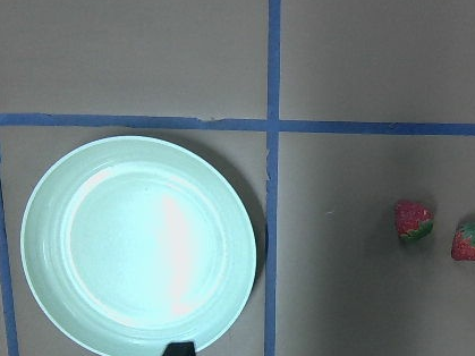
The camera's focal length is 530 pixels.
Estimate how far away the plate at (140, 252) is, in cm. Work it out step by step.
Real size ~ 19.8 cm
Edge pixels: (26, 278), (248, 218)
Size in pixels = sqrt((248 - 26)**2 + (278 - 218)**2) = 230 px
Depth = focal length * real size / size in pixels = 530 * 19.8 / 230 = 45.6 cm
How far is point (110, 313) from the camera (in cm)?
47.6
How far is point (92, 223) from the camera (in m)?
0.460
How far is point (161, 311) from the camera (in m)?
0.476
